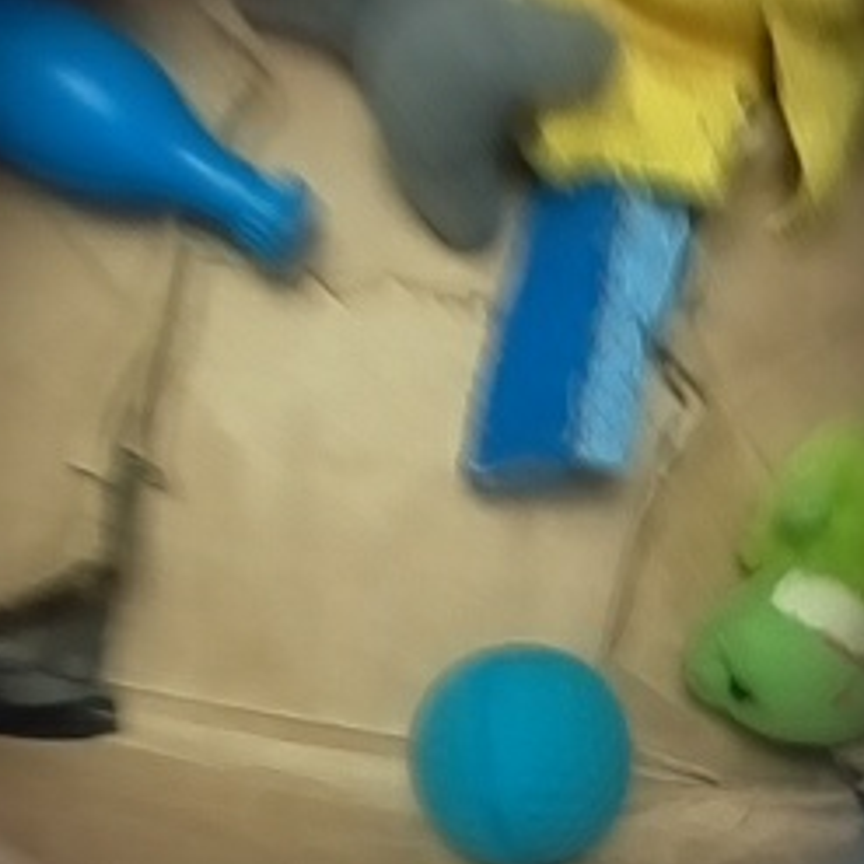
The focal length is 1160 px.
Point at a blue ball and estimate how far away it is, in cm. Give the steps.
Position in the image: (522, 750)
Edges: (414, 760), (631, 760)
Size in the image = 631 - 414 = 217 px
Actual size ~ 4.0 cm
Distance from the camera = focal length * actual size / size in the image = 1160 * 4.0 / 217 = 21.4 cm
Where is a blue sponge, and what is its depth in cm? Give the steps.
Position in the image: (592, 295)
Edges: (498, 322), (647, 362)
Size in the image = sqrt((647 - 498)**2 + (362 - 322)**2) = 154 px
Actual size ~ 3.0 cm
Distance from the camera = focal length * actual size / size in the image = 1160 * 3.0 / 154 = 22.6 cm
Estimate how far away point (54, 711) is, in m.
0.234
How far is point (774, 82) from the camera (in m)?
0.217
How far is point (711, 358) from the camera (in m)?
0.237
